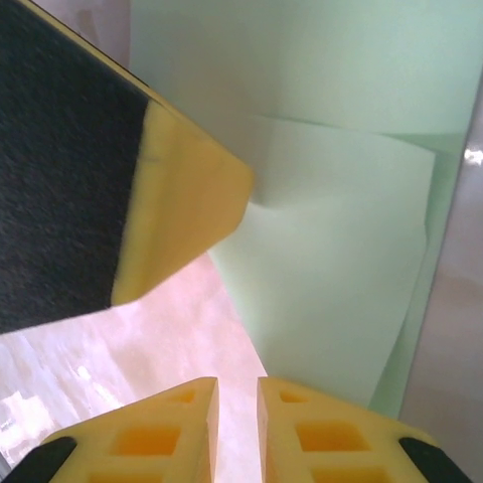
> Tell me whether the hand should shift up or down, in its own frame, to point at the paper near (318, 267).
up
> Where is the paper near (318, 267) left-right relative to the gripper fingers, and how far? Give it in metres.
right: 0.02
